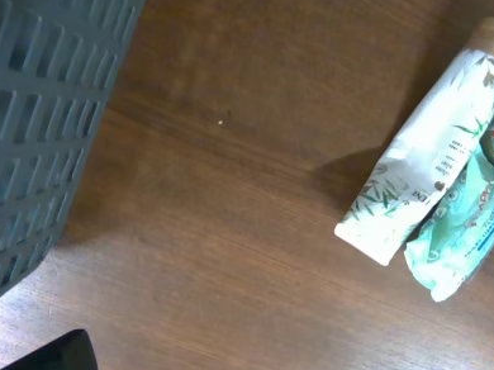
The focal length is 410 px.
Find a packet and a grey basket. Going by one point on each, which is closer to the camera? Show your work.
Packet: at (487, 199), depth ≈ 32.4 cm
Grey basket: at (12, 43), depth ≈ 17.7 cm
Comparison: 17.7 < 32.4
Closer: grey basket
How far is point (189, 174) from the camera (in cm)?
35.8
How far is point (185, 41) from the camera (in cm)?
34.2
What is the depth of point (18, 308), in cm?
37.1
